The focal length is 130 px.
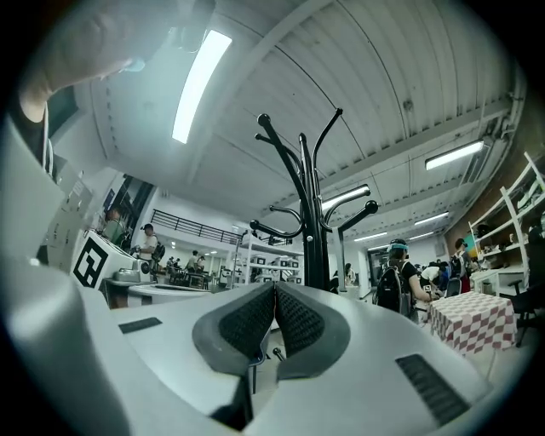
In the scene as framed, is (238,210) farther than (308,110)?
Yes

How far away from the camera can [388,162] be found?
1.456 metres

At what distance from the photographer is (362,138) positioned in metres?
1.403

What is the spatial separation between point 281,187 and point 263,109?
153.6cm

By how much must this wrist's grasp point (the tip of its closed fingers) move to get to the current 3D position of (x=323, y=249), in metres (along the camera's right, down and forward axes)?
(0.106, 0.010, 0.142)

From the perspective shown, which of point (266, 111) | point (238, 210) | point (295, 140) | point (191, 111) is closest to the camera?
point (191, 111)

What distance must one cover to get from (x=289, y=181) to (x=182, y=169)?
6.907 ft

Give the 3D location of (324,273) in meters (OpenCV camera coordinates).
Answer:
(0.100, 0.110, 0.233)

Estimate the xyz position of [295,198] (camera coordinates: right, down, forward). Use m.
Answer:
(0.460, -0.411, 2.684)

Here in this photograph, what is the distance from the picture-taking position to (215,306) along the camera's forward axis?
0.219ft

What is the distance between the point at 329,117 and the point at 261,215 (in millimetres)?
2861

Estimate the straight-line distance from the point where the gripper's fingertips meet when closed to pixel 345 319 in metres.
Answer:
0.069

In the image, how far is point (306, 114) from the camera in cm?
125.2

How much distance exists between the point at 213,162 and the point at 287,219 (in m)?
2.504

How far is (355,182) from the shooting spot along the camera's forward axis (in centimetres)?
201.6

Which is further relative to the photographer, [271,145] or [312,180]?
[271,145]

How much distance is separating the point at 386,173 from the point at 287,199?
2.079 metres

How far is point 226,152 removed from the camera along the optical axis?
72.08 inches

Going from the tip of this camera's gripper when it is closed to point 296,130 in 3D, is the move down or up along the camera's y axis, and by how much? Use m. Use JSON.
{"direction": "up", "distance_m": 1.186}

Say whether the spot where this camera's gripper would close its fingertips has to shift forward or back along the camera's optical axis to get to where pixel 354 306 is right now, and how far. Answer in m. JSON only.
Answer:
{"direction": "back", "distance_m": 0.040}

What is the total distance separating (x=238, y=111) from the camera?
4.069 ft

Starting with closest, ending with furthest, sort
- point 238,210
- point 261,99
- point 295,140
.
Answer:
point 261,99 < point 295,140 < point 238,210

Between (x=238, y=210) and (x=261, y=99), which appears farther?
(x=238, y=210)

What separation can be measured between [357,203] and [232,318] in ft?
11.577

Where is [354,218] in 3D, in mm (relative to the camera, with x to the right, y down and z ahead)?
(133, 0, 193)

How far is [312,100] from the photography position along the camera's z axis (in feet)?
3.579

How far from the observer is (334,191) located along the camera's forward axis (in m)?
2.312
